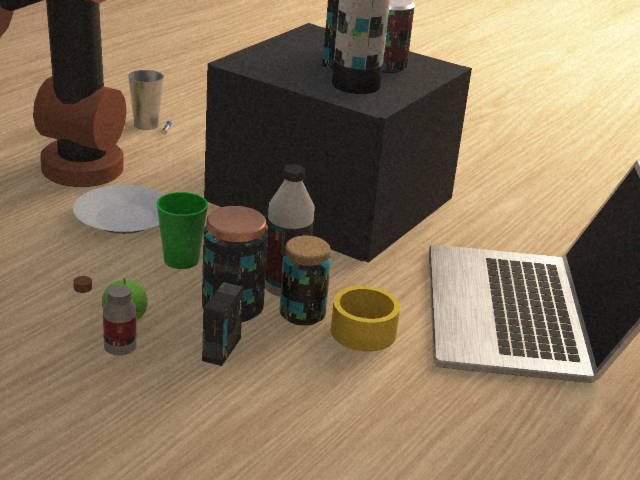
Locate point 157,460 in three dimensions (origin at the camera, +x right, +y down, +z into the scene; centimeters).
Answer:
(-18.8, 25.5, 121.0)

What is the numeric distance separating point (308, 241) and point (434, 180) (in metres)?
0.389

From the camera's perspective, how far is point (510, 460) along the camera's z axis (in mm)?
1258

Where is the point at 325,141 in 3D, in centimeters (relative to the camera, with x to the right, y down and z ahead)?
(0.8, -15.0, 159.4)

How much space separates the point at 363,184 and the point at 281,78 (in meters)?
0.216

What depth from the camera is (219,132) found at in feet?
5.593

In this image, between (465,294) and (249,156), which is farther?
(249,156)

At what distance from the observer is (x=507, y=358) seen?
4.667 ft

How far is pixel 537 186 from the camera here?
193.3 cm

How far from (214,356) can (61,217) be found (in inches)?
18.34

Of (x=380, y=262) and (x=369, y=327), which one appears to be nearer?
(x=369, y=327)

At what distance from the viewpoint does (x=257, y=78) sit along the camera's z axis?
5.338 feet

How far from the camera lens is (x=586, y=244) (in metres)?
1.616

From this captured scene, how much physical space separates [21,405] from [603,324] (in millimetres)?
779

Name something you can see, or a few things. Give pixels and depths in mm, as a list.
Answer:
- box (222, 323): 1344 mm
- plate (119, 208): 1727 mm

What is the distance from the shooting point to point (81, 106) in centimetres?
173.7

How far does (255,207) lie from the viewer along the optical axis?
1724 mm
